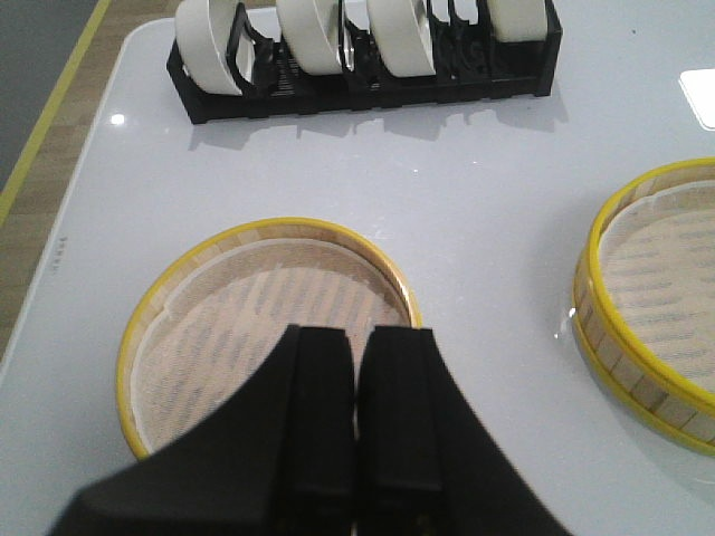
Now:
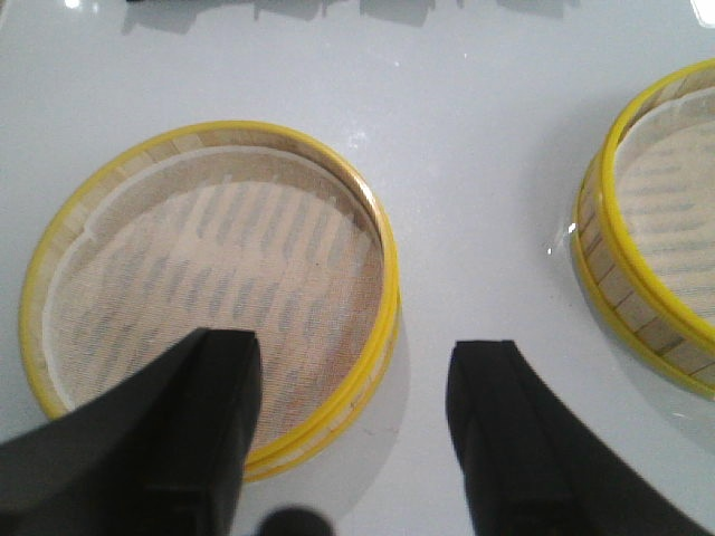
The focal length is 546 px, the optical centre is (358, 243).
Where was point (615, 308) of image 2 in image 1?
[610, 372]
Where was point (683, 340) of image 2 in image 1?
[666, 394]
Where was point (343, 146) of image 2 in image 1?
[374, 238]
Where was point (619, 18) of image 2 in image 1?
[601, 131]
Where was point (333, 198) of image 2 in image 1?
[367, 280]
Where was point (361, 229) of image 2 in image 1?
[391, 305]
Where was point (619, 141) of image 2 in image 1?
[602, 230]
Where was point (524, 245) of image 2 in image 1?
[531, 319]
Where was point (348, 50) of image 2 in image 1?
[375, 160]
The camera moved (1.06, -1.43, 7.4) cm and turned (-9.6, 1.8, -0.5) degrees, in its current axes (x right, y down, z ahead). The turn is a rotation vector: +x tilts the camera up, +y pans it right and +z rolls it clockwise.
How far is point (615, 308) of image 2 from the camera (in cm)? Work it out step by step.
Same point in image 1: (610, 372)
Lens distortion: small
Without the rotation = (610, 372) rotated by (9.6, -1.8, 0.5) degrees = (583, 279)
Disparity in x = 583 - 615 = -32 px
Pixels from centre = 583 - 358 = 225 px
Depth = (focal length * move right - pixels from centre * move ahead) / disparity = (546 * 1.06 - 225 * 7.4) / (-32) = (578.76 - 1665) / (-32) = -1086.24 / (-32) = 33.9 cm
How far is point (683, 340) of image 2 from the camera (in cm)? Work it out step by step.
Same point in image 1: (666, 394)
Lens distortion: small
Without the rotation = (666, 394) rotated by (9.6, -1.8, 0.5) degrees = (634, 300)
Disparity in x = 634 - 683 = -49 px
Pixels from centre = 634 - 358 = 276 px
Depth = (focal length * move right - pixels from centre * move ahead) / disparity = (546 * 1.06 - 276 * 7.4) / (-49) = (578.76 - 2042.4) / (-49) = -1463.64 / (-49) = 29.9 cm
